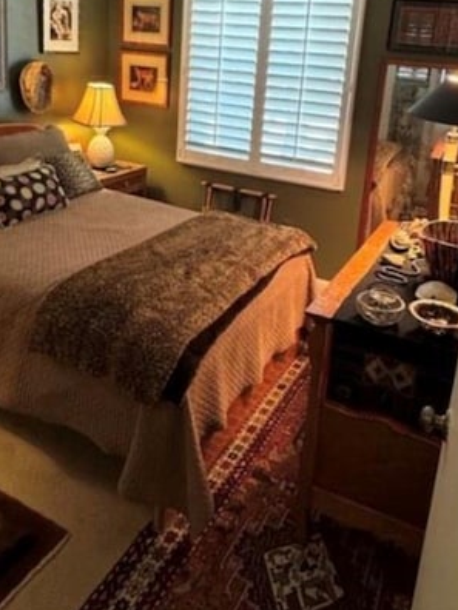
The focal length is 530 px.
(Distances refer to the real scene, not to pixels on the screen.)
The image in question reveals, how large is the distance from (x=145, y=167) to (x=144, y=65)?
2.64 feet

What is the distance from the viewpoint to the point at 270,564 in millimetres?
1934

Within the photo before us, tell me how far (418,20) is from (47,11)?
8.12 ft

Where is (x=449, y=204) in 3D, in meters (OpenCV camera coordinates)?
(1.25, -0.59, 2.90)

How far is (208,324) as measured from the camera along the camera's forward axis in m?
1.99

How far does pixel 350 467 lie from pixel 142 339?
2.61 ft

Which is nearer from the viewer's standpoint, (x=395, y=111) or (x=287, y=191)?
(x=395, y=111)

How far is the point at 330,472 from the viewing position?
6.21ft

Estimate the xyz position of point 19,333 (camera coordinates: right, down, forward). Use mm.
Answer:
(-783, 76, 2072)

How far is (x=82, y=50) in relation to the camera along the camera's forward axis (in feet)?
12.2

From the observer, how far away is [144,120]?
4.07 meters

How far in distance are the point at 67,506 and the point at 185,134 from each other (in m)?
2.74

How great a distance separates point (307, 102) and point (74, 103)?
179 centimetres

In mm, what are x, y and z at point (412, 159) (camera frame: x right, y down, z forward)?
(1167, -941, 3197)

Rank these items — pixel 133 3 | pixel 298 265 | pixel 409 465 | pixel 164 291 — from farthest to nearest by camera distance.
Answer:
pixel 133 3
pixel 298 265
pixel 164 291
pixel 409 465

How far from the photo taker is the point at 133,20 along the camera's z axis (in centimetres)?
375

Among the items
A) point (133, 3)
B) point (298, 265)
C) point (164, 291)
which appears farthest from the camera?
point (133, 3)

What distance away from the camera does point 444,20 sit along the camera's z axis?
282 centimetres

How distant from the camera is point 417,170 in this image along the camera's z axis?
3.21m

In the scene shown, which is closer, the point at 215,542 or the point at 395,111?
the point at 215,542

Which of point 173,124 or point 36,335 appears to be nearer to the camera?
point 36,335

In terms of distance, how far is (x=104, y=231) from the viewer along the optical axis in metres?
2.70

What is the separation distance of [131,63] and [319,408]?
3246 mm
